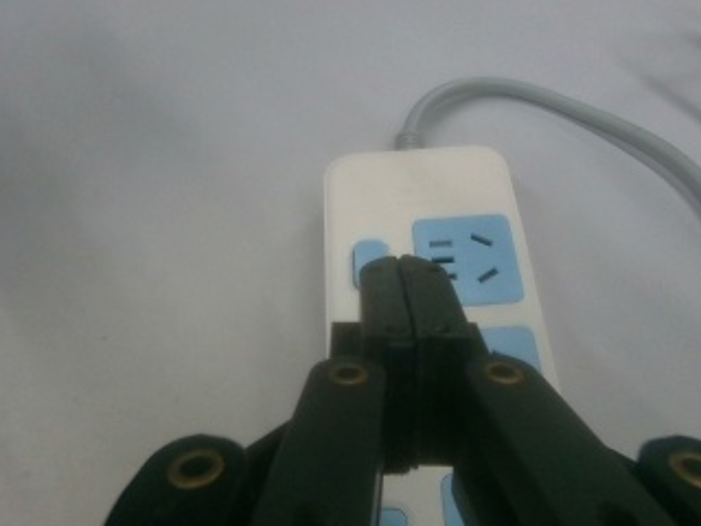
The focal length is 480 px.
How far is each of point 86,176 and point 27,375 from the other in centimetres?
9.5

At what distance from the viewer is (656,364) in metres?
0.17

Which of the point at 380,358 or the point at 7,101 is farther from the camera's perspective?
the point at 7,101

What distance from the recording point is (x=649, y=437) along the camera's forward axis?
0.529 feet

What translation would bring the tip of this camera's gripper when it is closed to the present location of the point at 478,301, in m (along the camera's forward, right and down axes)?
(0.043, 0.032, 0.006)

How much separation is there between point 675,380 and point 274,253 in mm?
160

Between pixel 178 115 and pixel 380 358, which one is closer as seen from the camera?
pixel 380 358

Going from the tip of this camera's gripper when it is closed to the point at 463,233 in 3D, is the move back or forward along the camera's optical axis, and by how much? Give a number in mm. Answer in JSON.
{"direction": "forward", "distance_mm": 56}

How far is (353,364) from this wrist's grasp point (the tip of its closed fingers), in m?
0.04

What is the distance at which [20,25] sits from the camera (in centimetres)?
28.0

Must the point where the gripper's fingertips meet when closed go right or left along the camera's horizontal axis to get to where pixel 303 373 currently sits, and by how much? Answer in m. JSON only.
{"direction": "left", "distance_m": 0.028}

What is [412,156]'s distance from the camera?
0.19 metres

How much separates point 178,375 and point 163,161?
10.6 centimetres

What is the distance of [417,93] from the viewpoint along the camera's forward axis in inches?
9.39

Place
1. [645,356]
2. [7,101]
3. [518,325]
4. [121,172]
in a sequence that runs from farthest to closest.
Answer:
[7,101] → [121,172] → [645,356] → [518,325]

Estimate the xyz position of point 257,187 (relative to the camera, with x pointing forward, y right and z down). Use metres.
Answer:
(0.219, -0.043, -0.035)

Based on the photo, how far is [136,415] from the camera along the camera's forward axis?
17.6 centimetres

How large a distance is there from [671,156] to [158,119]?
242mm

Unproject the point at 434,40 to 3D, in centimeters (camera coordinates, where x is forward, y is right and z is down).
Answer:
(25.5, 4.5, -12.0)

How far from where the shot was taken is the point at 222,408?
17.6cm

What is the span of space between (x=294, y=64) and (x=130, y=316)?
15.3 cm

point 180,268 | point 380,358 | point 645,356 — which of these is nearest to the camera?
point 380,358

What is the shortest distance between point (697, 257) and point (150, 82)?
0.892ft

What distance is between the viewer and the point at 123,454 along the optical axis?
0.559 feet

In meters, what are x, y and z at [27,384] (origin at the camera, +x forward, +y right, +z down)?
(0.184, -0.125, 0.047)

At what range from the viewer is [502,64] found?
0.801ft

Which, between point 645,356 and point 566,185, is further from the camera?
point 566,185
